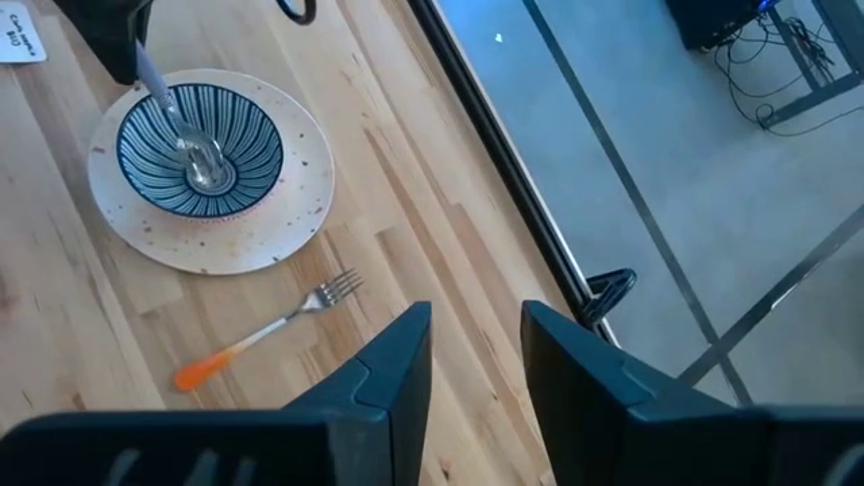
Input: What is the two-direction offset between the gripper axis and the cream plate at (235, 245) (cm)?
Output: left 19.8, down 8.5
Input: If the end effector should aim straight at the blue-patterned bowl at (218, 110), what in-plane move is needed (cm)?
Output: left 20.7, up 3.2
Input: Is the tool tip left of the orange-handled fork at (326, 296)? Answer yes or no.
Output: No
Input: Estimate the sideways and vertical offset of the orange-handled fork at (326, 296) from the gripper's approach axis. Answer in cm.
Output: left 12.1, down 14.0
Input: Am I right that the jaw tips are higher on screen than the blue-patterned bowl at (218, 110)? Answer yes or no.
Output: No
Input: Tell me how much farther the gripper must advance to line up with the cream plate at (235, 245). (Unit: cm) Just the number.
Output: 27.7
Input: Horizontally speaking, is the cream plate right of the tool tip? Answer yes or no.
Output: No
